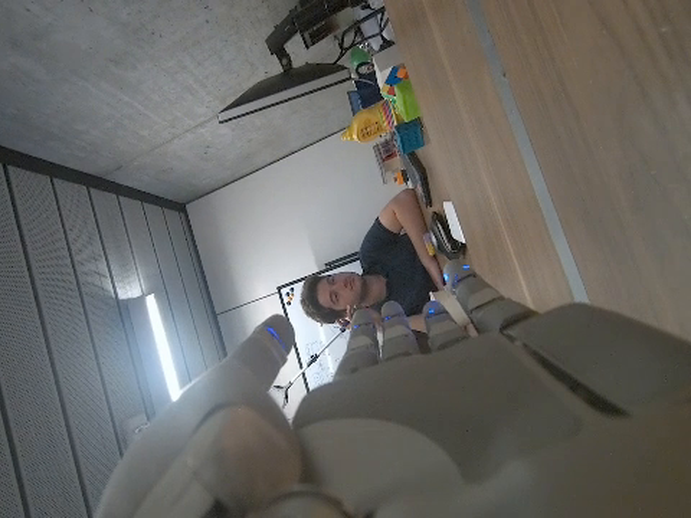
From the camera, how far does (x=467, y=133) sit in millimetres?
369

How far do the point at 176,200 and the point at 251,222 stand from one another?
619 mm

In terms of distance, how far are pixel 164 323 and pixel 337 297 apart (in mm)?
1265

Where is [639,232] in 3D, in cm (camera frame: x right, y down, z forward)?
(14.5, -1.1, 17.7)

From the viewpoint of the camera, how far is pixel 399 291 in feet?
4.42

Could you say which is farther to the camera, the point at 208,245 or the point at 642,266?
the point at 208,245

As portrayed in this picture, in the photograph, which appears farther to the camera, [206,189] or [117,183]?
[206,189]

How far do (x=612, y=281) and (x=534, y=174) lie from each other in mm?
88

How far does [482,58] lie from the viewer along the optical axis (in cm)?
28.0

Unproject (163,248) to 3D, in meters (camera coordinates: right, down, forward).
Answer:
(-1.280, -0.068, 2.109)

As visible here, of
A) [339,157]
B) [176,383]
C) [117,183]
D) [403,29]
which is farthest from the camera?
[339,157]

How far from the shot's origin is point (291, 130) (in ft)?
7.01

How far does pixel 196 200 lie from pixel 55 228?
1204 millimetres

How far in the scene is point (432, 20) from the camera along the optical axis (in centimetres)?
36.2

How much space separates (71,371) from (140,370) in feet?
1.22

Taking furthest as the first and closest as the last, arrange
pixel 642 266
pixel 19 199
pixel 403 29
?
pixel 19 199
pixel 403 29
pixel 642 266

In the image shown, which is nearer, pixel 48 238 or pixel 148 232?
pixel 48 238

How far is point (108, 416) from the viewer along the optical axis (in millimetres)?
1352

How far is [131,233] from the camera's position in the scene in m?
1.85

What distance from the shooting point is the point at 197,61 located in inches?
51.84

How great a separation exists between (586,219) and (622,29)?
0.318 ft

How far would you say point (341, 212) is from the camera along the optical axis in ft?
7.82

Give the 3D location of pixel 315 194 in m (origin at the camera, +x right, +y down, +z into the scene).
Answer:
(-0.238, -0.438, 2.415)
